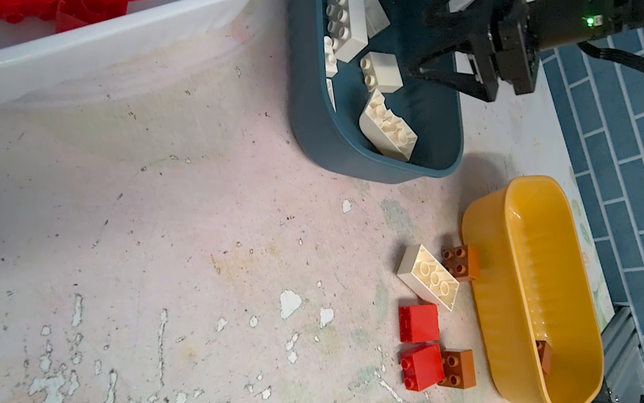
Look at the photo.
Prompt: Quick one: depth of point [485, 333]? Answer in millimetres. A rough figure will do. Number only.
Response: 414

Prompt: Which is closer: point [96, 103], point [454, 289]?
Response: point [96, 103]

Prompt: For point [363, 223] and point [282, 327], how much farther from the camera is the first? Answer in millimetres. A rough figure will do. Number only.
Response: 68

Prompt: Estimate depth: point [5, 94]. Answer in millimetres. A rough figure will do. Number only.
Response: 209

Prompt: distance camera point [527, 58]
Answer in millimetres. A rough figure will do. Number only.
Response: 274

Prompt: Roughly how far is point [527, 58] from point [454, 289] in the actual scene? Answer in millimetres. A rough figure will do. Number only.
Response: 216

